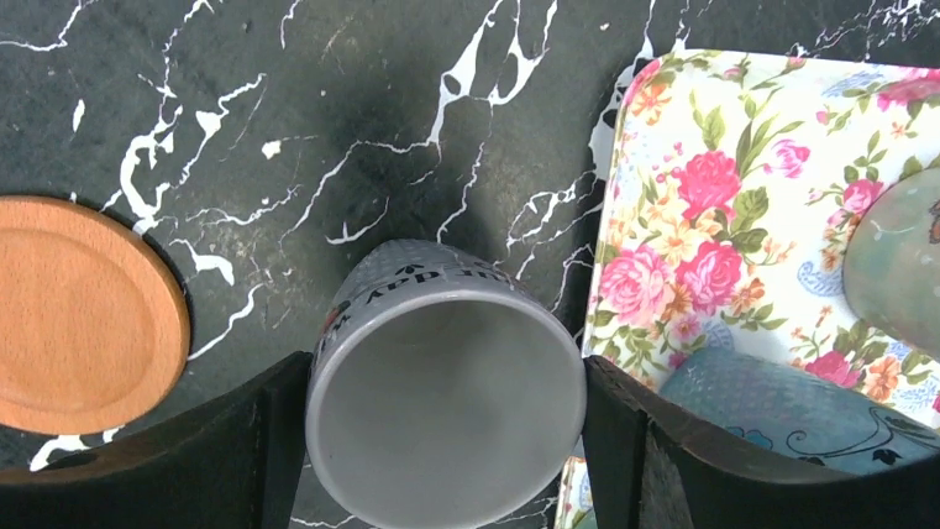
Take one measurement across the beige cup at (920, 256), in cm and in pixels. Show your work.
True span ≈ 7.1 cm
Edges: (920, 172), (920, 349)
Span in pixels = 349 - 172 = 177 px
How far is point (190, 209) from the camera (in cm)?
18.6
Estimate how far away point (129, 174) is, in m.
0.18
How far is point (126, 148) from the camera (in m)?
0.18
